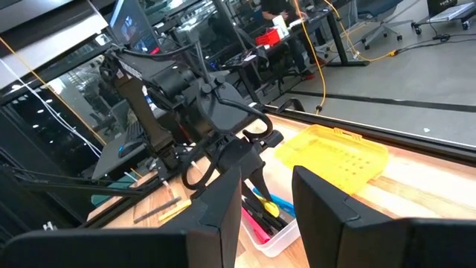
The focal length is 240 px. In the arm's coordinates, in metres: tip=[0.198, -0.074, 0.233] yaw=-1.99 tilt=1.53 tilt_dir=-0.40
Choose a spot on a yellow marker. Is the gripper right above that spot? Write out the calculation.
Yellow marker: at (271, 208)
Spot straight below the gripper: below the picture
Offset right in the picture ~ -0.068 m
Offset up in the picture ~ 0.227 m
Picture right, in the arm's axes = (cos(yaw), sin(yaw)) = (cos(-1.99), sin(-1.99)) = (-0.407, -0.913)
Picture up, in the arm's axes = (-sin(yaw), cos(yaw)) = (0.913, -0.407)
Move = offset right * picture right + offset up * picture up = -0.068 * (-0.407, -0.913) + 0.227 * (0.913, -0.407) = (0.235, -0.030) m
New position = tip + move = (0.198, -0.074) + (0.235, -0.030) = (0.433, -0.104) m
Length of the move = sqrt(0.235**2 + (-0.030)**2) = 0.237 m
Lined up (within 0.02 m)? 0.237 >= 0.02, so no
